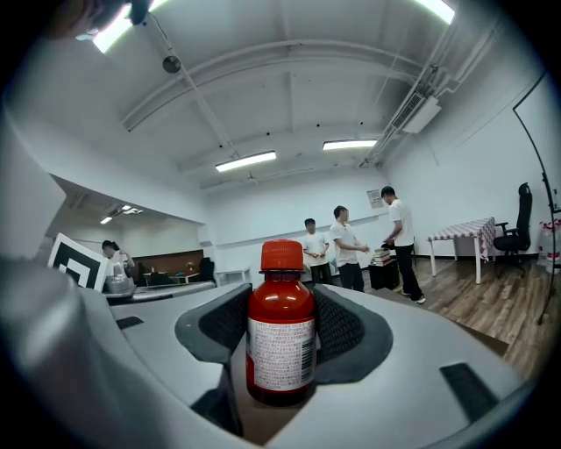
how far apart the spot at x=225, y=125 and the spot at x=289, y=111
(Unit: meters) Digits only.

1.35

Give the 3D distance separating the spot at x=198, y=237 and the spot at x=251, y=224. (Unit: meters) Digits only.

1.87

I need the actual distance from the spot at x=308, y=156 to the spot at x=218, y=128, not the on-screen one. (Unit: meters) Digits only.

2.55

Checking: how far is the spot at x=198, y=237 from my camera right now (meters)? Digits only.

4.04

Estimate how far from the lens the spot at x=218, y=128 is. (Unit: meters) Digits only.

2.20

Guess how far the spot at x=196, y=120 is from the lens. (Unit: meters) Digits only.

1.99

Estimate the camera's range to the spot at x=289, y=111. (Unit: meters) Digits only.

2.27

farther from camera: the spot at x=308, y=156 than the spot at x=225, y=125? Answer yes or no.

yes

